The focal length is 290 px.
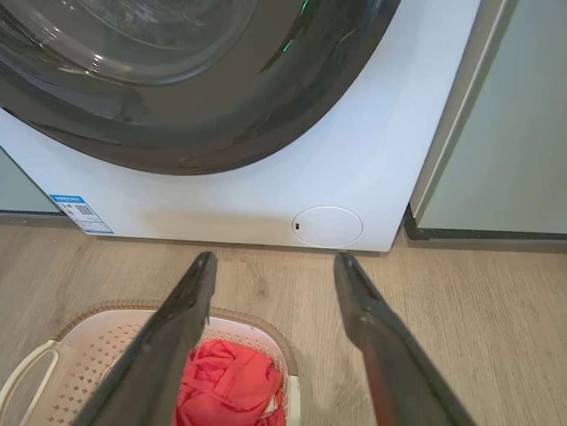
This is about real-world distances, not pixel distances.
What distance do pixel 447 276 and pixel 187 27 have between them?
1.764 ft

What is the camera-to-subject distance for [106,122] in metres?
0.329

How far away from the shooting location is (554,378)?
1.334 feet

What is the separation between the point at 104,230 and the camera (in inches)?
22.38

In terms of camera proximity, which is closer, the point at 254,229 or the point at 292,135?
the point at 292,135

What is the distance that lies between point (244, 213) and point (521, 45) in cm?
38.3

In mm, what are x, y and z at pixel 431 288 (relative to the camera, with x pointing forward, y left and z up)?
(507, -252, -129)

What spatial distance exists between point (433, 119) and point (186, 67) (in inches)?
10.45

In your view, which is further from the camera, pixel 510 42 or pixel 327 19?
pixel 510 42

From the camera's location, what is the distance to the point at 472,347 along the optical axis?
1.452 feet

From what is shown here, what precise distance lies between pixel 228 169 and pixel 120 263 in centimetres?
38.5

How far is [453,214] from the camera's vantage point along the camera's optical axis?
1.472 feet

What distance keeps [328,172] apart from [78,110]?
0.309 metres

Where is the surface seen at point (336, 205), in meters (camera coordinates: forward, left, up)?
(0.435, -0.078, 0.012)

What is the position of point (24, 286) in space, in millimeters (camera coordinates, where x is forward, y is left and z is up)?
(556, 528, -150)

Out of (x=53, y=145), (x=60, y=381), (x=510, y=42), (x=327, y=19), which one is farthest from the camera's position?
(x=53, y=145)

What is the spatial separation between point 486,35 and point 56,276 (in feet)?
2.532

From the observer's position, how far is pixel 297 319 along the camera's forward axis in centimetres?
48.5

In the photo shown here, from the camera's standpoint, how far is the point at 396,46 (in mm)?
262

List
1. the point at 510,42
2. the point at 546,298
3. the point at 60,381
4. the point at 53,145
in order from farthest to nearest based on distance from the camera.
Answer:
the point at 546,298 → the point at 53,145 → the point at 60,381 → the point at 510,42

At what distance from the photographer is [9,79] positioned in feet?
0.979

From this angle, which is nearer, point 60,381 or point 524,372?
point 60,381

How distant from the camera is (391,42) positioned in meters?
0.259
